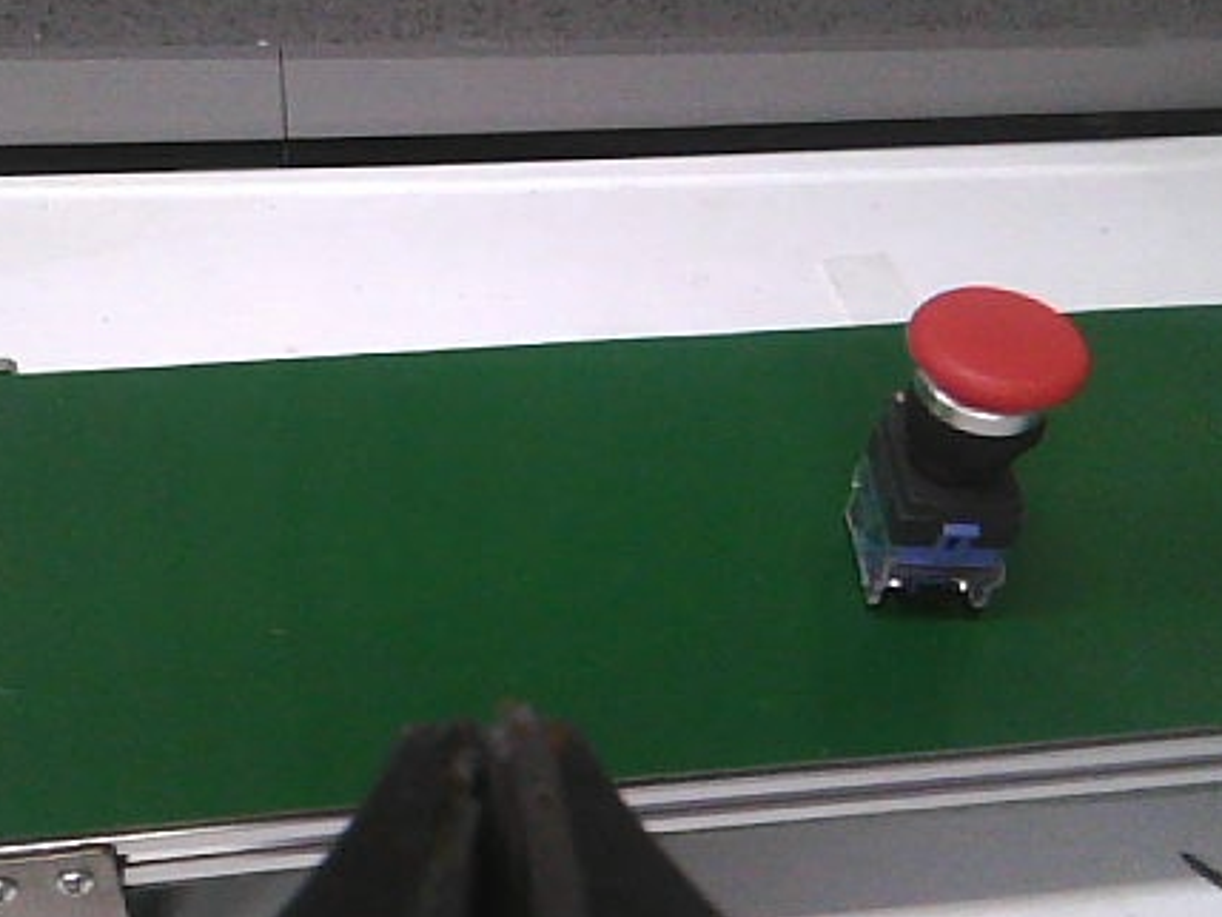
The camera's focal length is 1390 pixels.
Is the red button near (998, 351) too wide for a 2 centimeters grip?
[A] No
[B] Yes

B

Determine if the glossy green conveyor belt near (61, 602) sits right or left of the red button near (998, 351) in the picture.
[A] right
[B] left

B

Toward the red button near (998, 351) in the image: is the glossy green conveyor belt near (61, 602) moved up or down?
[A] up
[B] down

A

